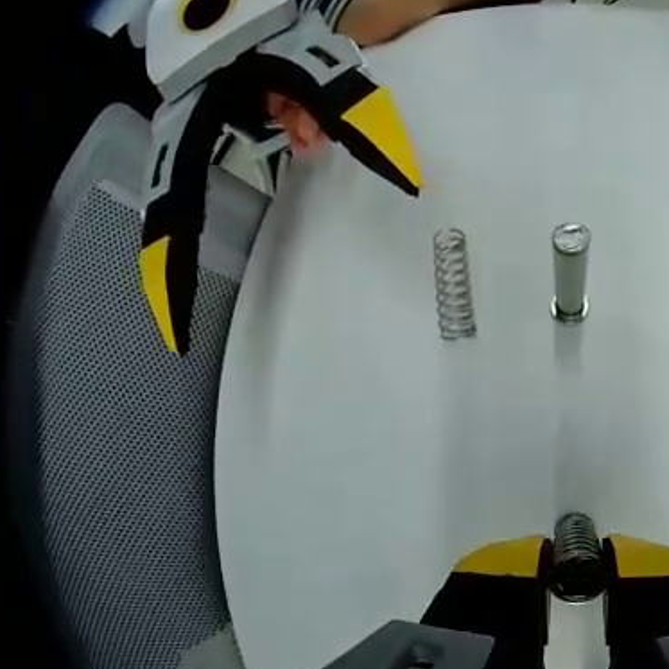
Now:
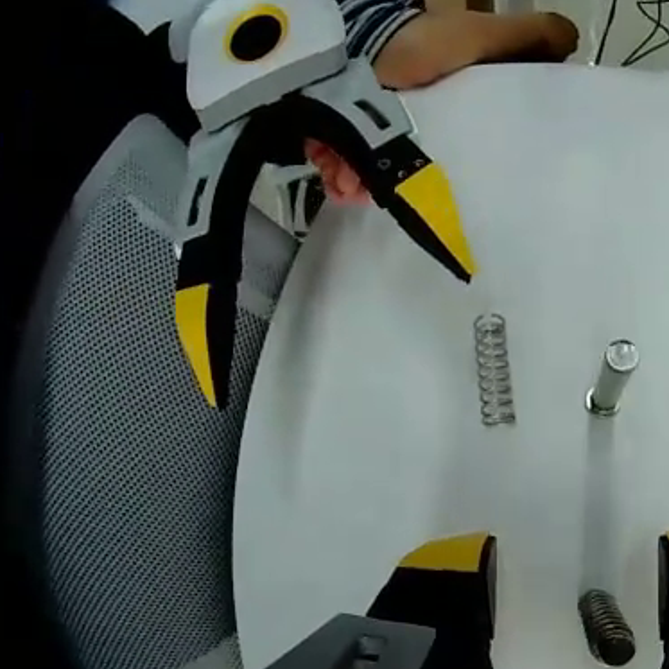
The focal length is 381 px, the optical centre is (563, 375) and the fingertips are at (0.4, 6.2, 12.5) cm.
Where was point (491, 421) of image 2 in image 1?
[450, 336]
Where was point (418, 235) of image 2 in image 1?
[367, 158]
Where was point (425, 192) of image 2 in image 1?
[372, 115]
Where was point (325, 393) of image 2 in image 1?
[292, 335]
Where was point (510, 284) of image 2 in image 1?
[474, 210]
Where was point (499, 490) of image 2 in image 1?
[461, 411]
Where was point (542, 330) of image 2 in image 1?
[507, 252]
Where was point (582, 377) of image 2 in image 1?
[545, 286]
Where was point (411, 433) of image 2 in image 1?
[379, 369]
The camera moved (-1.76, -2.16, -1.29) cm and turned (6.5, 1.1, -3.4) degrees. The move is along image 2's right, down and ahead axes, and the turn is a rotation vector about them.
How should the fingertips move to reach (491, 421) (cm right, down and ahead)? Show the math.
Same point in image 1: (450, 336)
Lens distortion: small
Without the rotation = (450, 336) rotated by (-6.5, -1.1, 3.4) degrees = (444, 372)
Shift in y = 372 - 421 = -49 px
Pixels from centre = 372 - 375 = -3 px
Depth = (focal length * move down - pixels from centre * move ahead) / shift = (381 * (-2.16) - (-3) * (-1.29)) / (-49) = (-822.96 - 3.87) / (-49) = -826.83 / (-49) = 16.9 cm
Right of the camera = (x - centre x) * depth / focal length = (491 - 563) * 16.9 / 381 = -3.2 cm
Down from the camera = (y - centre y) * depth / focal length = (421 - 375) * 16.9 / 381 = 2.0 cm
From the fingertips = (right, down, depth) - fingertips = (-3.2, 2.0, 16.9) - (0.4, 6.2, 12.5) = (-3.6, -4.2, 4.4) cm
Would closing now pinch that exact spot? no
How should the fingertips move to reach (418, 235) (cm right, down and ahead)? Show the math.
Same point in image 1: (367, 158)
Lens distortion: too large to triangulate
Estimated depth ~ 14.0 cm
Right of the camera ~ -5.9 cm
Down from the camera ~ -5.7 cm
From the fingertips = (right, down, depth) - fingertips = (-5.9, -5.7, 14.0) - (0.4, 6.2, 12.5) = (-6.3, -11.9, 1.5) cm
Would closing now pinch that exact spot? no
